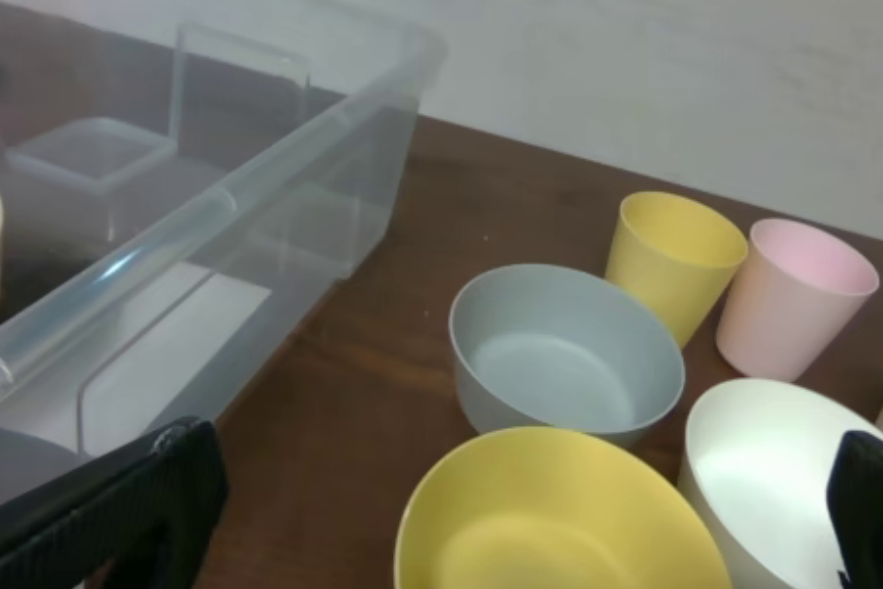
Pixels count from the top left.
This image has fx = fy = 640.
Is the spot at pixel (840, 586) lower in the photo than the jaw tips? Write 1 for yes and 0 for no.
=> 1
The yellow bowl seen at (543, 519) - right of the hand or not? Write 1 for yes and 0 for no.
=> 1
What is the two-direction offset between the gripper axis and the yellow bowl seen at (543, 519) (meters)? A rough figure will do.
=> right: 0.01 meters, then down: 0.15 meters
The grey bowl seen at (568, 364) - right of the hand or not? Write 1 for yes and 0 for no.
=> 1
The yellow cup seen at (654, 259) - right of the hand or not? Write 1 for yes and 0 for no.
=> 1
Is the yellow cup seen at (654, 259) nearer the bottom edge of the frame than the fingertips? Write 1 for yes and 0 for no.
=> 0
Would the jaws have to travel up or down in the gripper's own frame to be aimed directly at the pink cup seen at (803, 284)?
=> down
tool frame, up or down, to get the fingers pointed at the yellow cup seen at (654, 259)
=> down
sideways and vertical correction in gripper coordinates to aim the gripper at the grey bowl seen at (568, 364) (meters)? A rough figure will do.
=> right: 0.03 meters, then down: 0.14 meters
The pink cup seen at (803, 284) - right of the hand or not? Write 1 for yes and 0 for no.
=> 1
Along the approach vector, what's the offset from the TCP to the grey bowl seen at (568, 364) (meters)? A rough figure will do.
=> 0.23 meters
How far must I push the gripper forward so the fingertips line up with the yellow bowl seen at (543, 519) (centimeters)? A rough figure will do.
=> 13 centimeters
